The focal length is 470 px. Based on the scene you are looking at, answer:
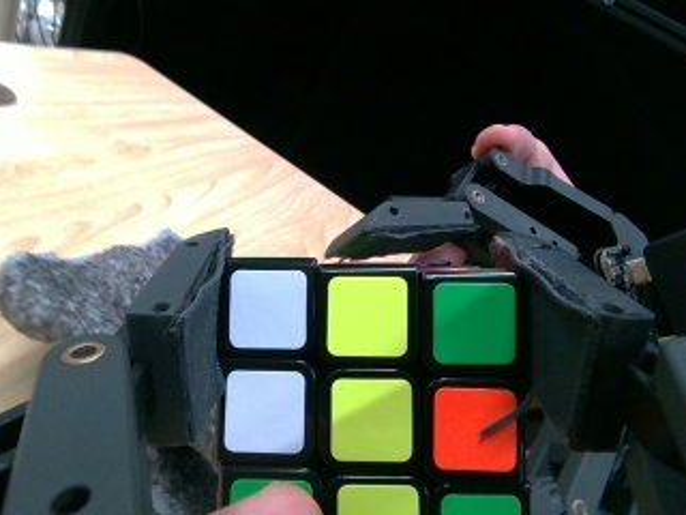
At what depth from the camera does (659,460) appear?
6.6 centimetres

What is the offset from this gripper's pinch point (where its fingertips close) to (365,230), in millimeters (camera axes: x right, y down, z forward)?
(4, -16, 35)

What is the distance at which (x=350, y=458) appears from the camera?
0.303ft

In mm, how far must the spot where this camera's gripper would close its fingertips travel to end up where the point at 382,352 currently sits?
25

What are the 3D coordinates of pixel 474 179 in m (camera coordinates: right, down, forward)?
(0.049, -0.029, 0.179)

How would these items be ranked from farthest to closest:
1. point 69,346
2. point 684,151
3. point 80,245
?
point 684,151
point 80,245
point 69,346

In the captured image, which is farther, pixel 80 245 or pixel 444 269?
pixel 80 245

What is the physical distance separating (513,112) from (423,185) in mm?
249

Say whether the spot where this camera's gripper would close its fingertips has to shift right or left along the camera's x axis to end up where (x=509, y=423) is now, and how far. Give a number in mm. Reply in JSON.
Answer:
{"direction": "right", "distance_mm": 29}

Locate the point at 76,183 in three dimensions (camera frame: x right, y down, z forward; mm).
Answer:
(-185, -51, 310)

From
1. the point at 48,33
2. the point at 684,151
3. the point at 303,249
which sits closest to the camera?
the point at 303,249

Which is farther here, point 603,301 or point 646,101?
point 646,101

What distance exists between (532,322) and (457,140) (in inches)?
41.75

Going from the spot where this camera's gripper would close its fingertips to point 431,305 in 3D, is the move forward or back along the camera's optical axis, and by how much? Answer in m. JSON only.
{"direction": "back", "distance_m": 0.021}

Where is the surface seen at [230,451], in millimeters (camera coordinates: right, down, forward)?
(-23, 39, 93)

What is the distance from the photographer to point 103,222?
0.961 feet

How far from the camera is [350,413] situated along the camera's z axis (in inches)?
3.64

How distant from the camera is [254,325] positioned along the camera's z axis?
9.4 centimetres

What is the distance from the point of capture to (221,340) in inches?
3.69

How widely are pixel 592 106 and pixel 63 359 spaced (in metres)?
1.14

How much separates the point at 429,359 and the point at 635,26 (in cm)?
113.0

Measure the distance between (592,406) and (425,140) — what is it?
3.561 ft

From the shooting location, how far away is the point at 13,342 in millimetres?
199

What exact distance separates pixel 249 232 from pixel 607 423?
1.066 ft

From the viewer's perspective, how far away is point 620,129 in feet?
3.27

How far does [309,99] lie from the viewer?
117.7cm

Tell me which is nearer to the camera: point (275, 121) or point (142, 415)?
point (142, 415)
